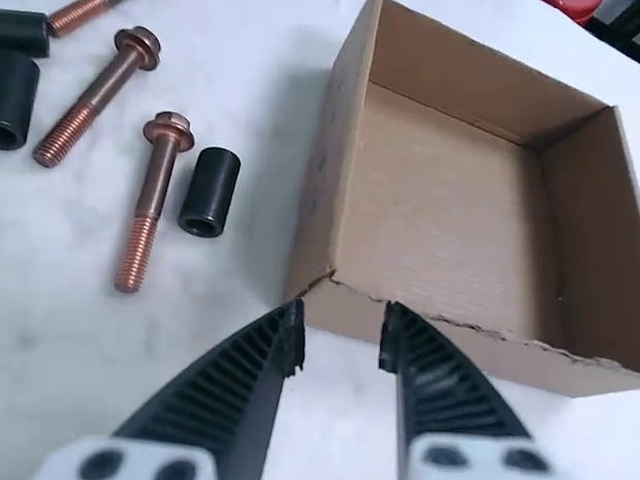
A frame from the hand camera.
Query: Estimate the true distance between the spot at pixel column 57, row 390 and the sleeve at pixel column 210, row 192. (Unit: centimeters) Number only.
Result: 8.1
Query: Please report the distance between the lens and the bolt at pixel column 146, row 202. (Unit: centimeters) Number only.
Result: 17.1
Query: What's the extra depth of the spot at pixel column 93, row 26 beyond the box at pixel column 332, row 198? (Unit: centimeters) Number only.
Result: 4.1
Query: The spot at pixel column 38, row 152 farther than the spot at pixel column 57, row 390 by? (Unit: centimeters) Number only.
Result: 2.3
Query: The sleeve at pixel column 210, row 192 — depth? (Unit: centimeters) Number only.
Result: 17.6
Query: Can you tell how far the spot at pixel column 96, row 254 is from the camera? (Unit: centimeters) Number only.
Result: 16.5
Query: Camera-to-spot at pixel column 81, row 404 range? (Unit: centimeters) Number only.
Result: 14.5
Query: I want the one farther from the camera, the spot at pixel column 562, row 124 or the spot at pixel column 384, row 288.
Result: spot at pixel column 562, row 124
